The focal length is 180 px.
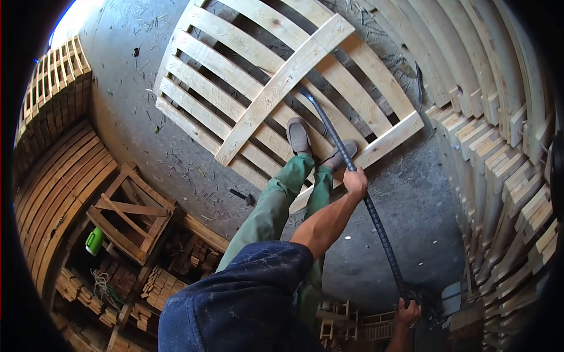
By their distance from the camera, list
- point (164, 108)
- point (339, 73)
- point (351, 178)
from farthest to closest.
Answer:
point (164, 108), point (339, 73), point (351, 178)

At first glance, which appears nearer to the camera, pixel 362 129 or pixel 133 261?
pixel 362 129

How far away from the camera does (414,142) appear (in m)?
0.831

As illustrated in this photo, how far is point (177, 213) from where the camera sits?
171.0 cm

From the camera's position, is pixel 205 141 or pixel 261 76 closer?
pixel 261 76

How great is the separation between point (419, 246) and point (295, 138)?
1841 mm

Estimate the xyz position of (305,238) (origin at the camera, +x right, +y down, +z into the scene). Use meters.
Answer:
(0.028, 0.111, 0.312)

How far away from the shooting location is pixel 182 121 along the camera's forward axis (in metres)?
0.924

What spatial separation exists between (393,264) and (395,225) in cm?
104.6

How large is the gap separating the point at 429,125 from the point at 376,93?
366 millimetres

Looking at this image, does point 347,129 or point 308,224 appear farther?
point 347,129

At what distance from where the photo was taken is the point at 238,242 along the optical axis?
1.567 feet

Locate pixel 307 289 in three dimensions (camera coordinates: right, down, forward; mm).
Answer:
(50, 317, 433)

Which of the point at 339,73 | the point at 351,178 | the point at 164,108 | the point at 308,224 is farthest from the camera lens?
the point at 164,108

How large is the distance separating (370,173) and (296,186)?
1.784 feet

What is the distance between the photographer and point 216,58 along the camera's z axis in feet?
2.131

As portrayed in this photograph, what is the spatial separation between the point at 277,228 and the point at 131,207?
1807 millimetres

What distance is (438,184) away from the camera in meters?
0.993

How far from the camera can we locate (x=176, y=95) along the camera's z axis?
80.8cm

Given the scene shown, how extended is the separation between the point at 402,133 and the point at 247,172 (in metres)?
0.905

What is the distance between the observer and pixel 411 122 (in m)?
0.685

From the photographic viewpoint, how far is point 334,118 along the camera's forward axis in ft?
2.556

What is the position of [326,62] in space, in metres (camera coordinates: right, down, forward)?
(0.152, -0.479, 0.632)
